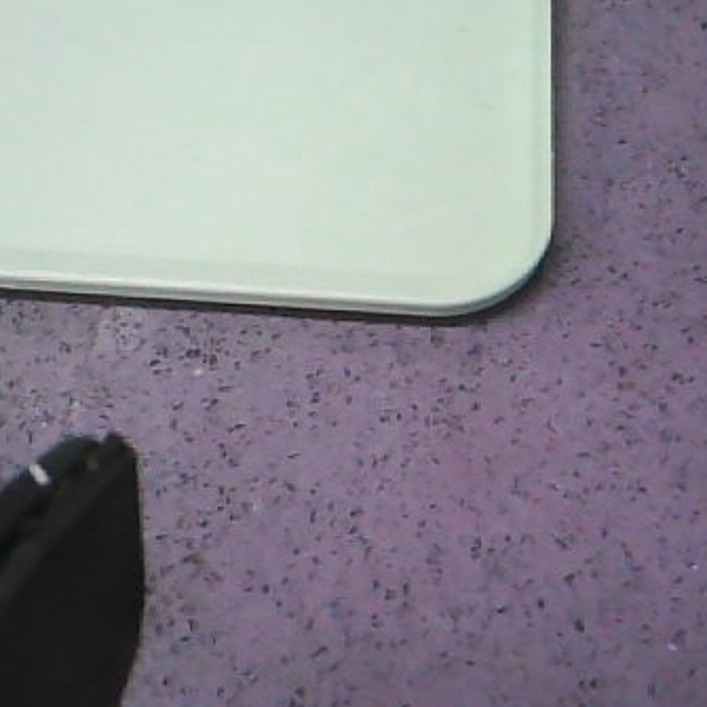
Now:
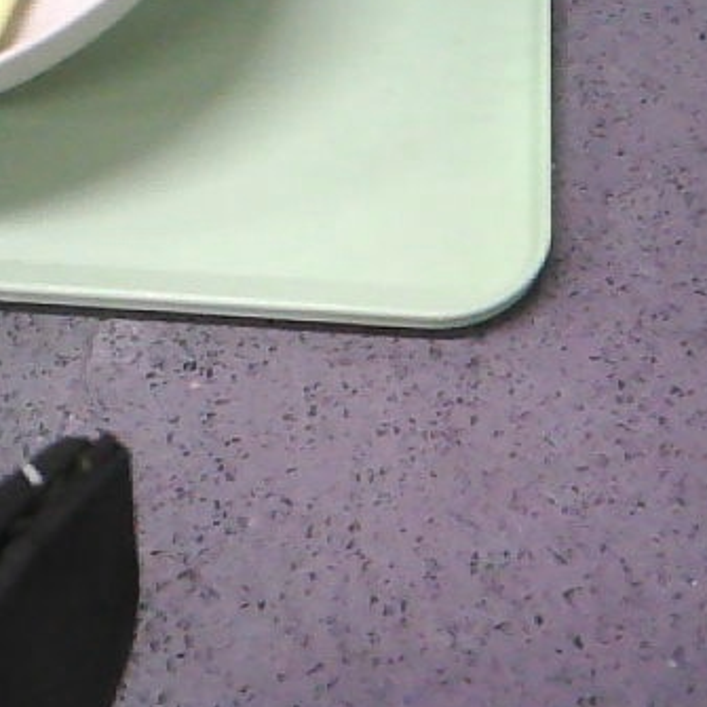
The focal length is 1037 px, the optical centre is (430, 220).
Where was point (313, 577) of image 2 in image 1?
[316, 561]
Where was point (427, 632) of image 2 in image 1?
[429, 616]
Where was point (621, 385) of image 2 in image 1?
[622, 372]
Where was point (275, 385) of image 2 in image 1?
[278, 372]
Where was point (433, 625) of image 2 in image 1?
[436, 609]
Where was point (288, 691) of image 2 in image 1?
[291, 674]
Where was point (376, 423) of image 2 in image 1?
[378, 409]
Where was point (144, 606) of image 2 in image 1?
[149, 591]
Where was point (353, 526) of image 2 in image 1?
[356, 511]
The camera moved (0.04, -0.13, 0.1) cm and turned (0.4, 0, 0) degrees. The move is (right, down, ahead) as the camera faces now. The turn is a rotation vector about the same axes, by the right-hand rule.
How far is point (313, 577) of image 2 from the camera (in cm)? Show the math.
In image 1: (316, 561)
Lens distortion: small
Corrected for the turn = (316, 561) rotated by (-0.4, 0, 0) degrees = (316, 569)
Parallax in y = 569 − 577 = -8 px, too small to triangulate
Depth by eye ≈ 25.5 cm
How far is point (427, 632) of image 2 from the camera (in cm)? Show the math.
In image 1: (429, 616)
Lens distortion: small
Corrected for the turn = (429, 616) rotated by (-0.4, 0, 0) degrees = (429, 624)
Parallax in y = 624 − 632 = -8 px, too small to triangulate
Depth by eye ≈ 24.8 cm
